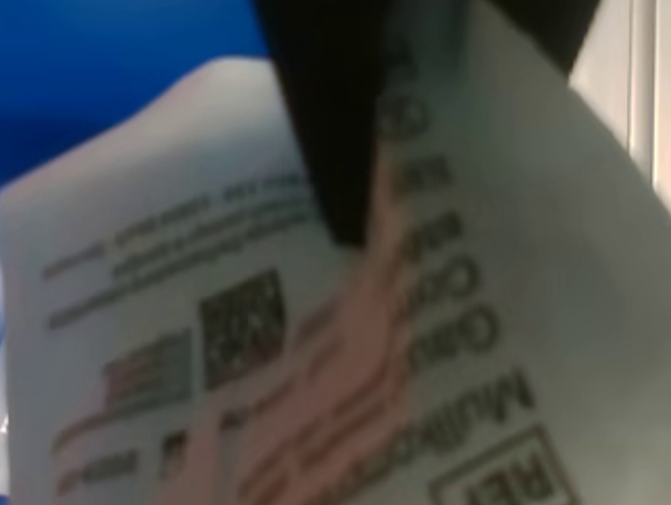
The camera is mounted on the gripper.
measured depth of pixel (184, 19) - 30.2 cm
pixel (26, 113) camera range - 35.4 cm
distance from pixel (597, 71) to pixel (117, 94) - 16.8 cm
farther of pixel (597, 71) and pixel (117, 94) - pixel (597, 71)
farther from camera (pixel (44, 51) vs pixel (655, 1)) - pixel (655, 1)
